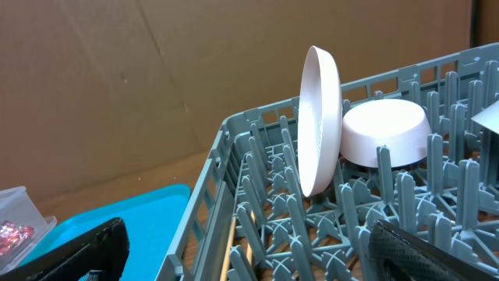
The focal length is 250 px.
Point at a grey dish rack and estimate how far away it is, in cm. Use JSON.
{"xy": [430, 195], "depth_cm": 29.3}
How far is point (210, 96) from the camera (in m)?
0.59
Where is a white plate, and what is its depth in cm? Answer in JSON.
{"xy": [313, 141], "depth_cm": 37.7}
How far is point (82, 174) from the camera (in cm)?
66.8
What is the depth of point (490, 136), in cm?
25.0
